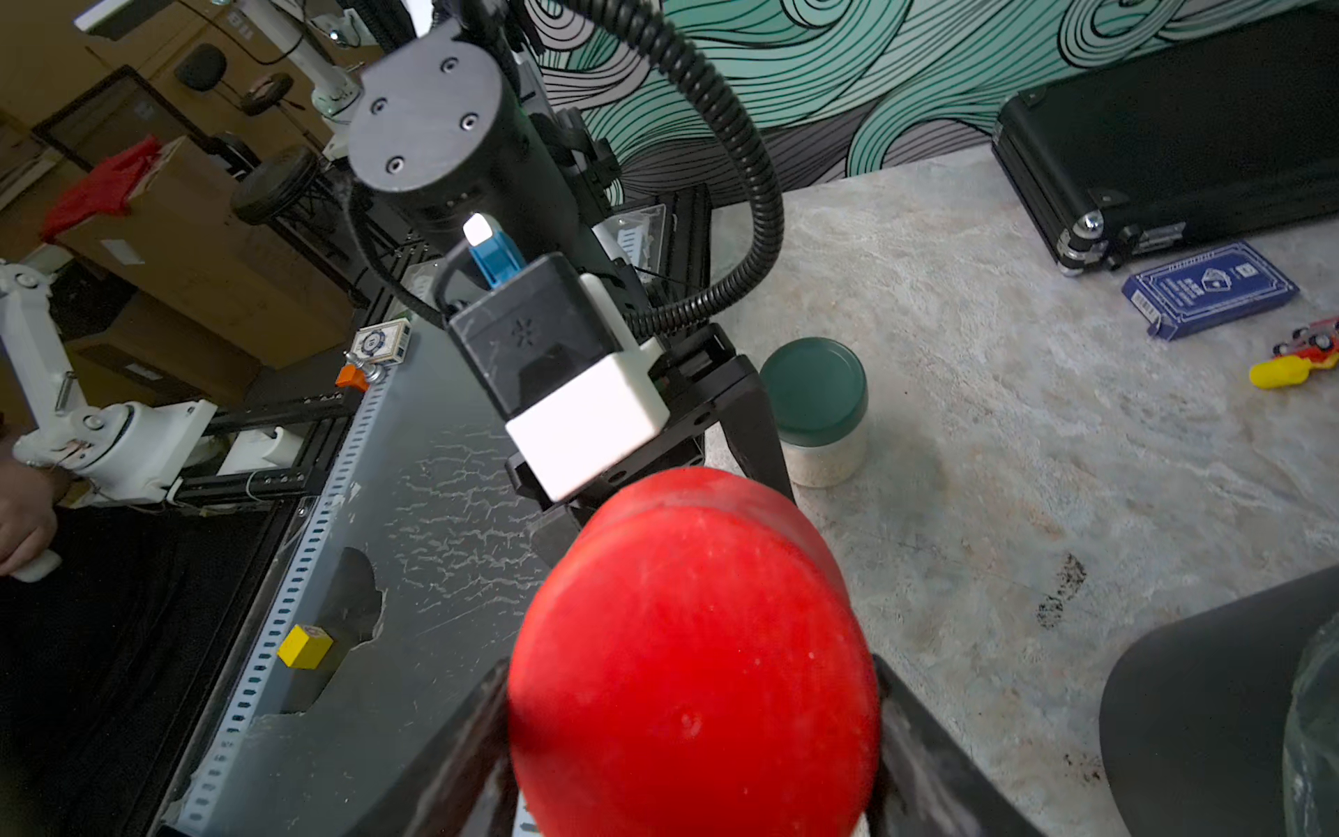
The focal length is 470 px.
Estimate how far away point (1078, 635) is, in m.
0.332
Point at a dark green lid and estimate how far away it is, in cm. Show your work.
Location: (811, 370)
Opposite edges: (801, 338), (833, 441)
Apparent size = √((833 − 801)² + (441 − 338)²) = 108 px
Physical size ≈ 8.2 cm
Depth = focal length × physical size ÷ apparent size = 470 × 8.2 ÷ 108 = 35.7 cm
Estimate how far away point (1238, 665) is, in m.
0.194
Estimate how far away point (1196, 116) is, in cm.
44.5
